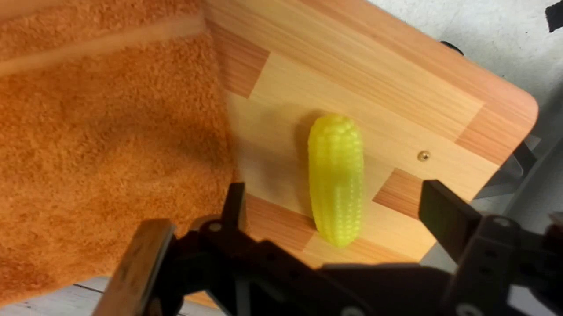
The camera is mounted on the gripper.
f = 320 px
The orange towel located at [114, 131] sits 18.1cm from the camera.
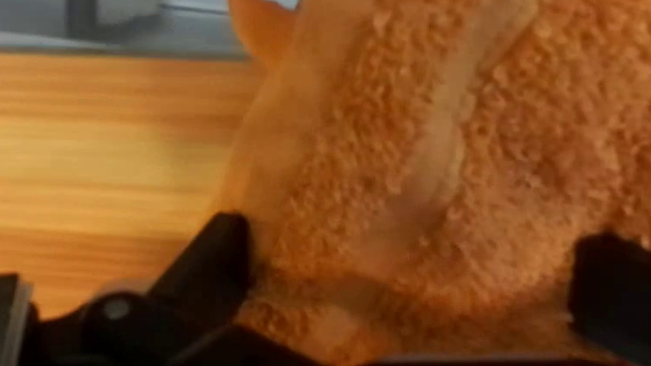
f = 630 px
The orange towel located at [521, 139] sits 12.8cm from the camera.
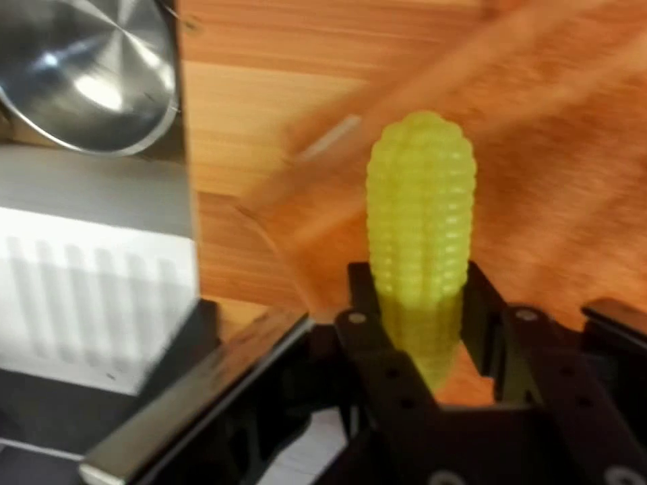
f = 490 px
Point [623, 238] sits 19.2cm from the camera.
